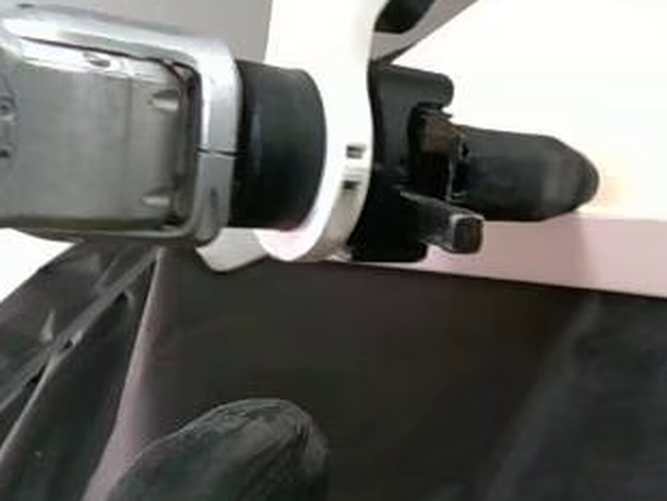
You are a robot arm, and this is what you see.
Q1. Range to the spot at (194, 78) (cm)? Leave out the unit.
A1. 23.5

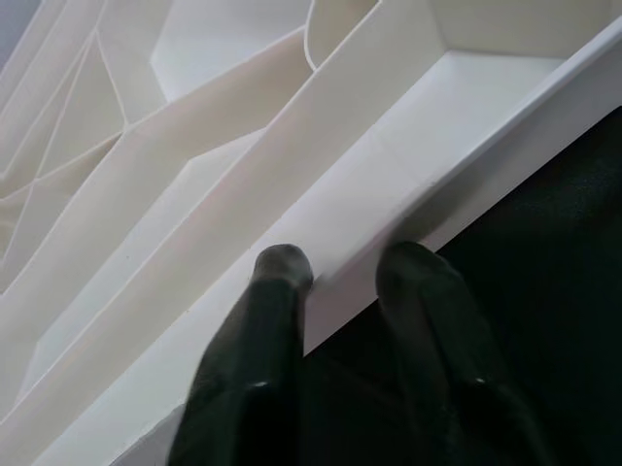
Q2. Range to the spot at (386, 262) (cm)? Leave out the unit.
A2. 8.5

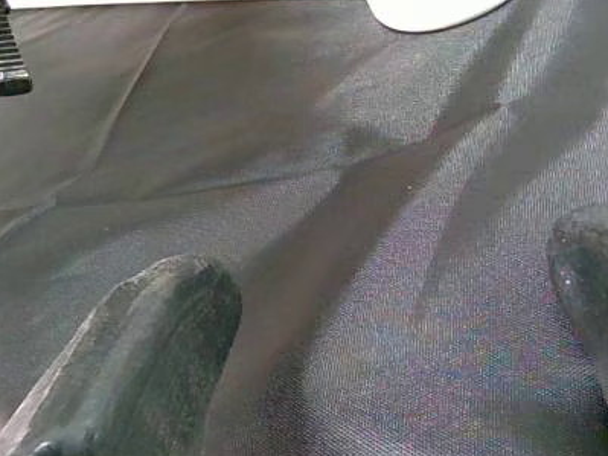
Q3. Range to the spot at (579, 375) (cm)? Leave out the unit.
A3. 9.9

